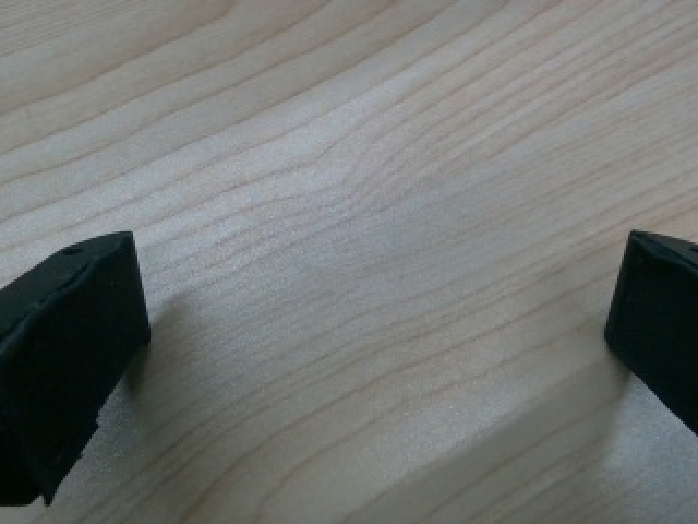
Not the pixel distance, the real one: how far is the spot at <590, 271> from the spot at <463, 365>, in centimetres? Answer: 3.6
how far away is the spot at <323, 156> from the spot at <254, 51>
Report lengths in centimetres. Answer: 3.8
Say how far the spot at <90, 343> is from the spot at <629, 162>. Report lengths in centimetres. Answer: 12.0
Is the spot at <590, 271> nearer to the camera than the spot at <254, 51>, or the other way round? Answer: spot at <590, 271>
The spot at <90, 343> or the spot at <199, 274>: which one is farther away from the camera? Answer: spot at <199, 274>
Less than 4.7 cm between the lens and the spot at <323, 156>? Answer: no
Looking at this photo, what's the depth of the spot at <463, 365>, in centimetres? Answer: 9.5
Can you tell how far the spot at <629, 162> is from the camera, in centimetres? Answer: 11.4
